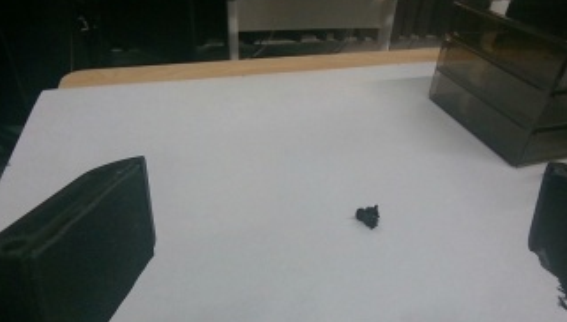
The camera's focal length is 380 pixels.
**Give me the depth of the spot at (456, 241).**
0.242 meters

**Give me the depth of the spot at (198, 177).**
0.289 meters

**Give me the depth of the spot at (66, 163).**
0.300 meters

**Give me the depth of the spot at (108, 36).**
1.884 meters

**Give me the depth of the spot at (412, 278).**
0.218 meters

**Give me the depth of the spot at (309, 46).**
2.216 meters

